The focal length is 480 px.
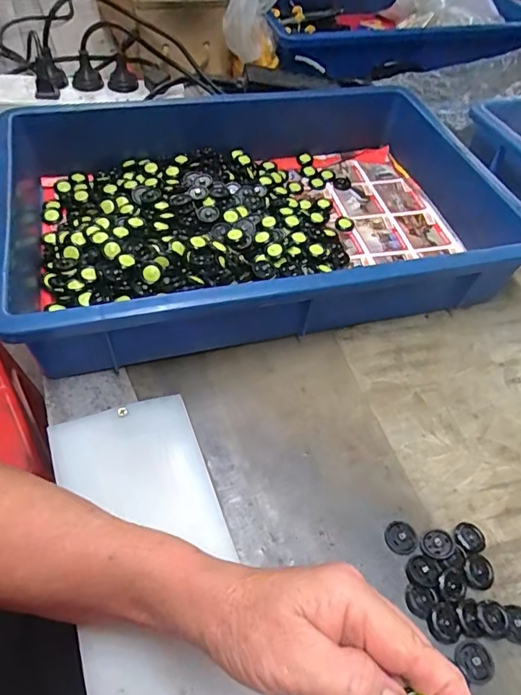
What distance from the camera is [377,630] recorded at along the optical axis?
0.647 feet

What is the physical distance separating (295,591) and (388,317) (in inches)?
10.88

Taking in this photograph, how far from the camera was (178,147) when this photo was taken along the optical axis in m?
0.521

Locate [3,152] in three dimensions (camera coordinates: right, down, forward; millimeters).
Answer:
(-204, -155, 387)

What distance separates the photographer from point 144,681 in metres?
0.246

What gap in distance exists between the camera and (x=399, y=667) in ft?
0.635

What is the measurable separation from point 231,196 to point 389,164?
20.8 centimetres

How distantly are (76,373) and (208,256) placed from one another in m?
0.145

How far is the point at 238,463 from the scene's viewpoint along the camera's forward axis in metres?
0.335

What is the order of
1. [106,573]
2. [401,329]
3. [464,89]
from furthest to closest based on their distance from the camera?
[464,89], [401,329], [106,573]

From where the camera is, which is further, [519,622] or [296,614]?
[519,622]

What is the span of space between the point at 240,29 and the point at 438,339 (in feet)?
1.408

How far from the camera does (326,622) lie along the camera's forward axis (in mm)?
199

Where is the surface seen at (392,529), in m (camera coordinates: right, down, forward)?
(0.086, 0.118, 0.311)

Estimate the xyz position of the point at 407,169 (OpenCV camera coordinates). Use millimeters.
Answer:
(166, -200, 544)

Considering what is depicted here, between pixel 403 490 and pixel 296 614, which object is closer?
pixel 296 614

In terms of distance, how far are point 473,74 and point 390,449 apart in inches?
19.94

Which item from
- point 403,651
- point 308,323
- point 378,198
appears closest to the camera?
point 403,651

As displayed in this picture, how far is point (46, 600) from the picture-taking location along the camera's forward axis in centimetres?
23.5

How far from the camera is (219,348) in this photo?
1.289 feet

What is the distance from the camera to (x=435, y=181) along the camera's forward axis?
50.3 centimetres

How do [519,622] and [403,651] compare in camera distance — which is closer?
[403,651]

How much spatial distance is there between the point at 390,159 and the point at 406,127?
41 millimetres
